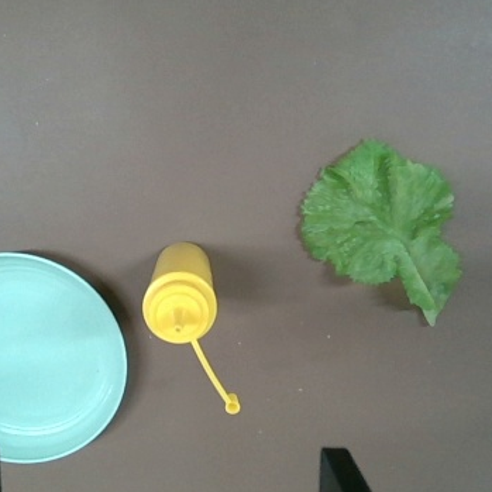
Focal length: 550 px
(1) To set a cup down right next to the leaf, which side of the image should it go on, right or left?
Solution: right
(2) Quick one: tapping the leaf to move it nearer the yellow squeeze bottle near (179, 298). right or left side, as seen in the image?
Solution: right
